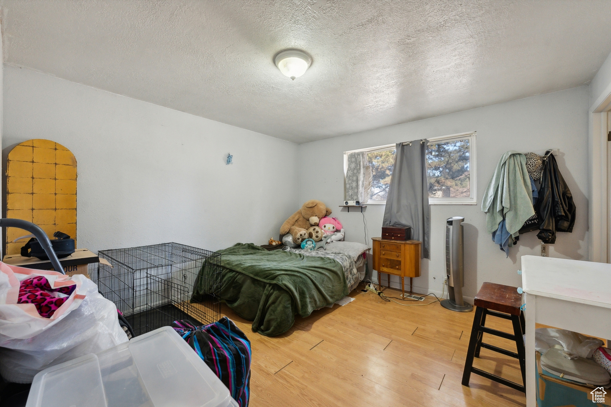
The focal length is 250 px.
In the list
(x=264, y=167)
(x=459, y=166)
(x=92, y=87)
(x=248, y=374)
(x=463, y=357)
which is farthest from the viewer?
(x=264, y=167)

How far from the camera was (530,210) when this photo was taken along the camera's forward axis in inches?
99.6

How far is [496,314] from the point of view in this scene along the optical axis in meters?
1.71

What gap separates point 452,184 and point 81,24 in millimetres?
3761

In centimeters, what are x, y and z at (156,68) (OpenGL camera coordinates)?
(-125, 114, -213)

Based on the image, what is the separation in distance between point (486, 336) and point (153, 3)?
3578 mm

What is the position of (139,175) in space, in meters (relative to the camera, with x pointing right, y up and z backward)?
(-1.83, 0.31, -2.80)

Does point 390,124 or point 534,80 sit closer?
point 534,80

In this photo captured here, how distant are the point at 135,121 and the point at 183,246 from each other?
59.1 inches

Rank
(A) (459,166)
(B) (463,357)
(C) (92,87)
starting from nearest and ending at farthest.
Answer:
(B) (463,357), (C) (92,87), (A) (459,166)

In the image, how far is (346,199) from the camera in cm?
413

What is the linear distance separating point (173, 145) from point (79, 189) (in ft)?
3.39

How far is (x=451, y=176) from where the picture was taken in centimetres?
323

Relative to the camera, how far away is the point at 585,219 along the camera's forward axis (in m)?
2.44

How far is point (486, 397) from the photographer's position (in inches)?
62.7

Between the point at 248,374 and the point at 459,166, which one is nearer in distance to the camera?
the point at 248,374

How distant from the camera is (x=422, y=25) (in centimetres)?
161

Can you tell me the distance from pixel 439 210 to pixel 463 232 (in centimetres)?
37

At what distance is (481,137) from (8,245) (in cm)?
458

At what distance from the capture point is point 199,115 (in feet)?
10.7

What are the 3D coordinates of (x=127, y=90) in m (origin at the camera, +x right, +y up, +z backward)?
(-1.78, 1.13, -2.53)

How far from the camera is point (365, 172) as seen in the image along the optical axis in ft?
13.1
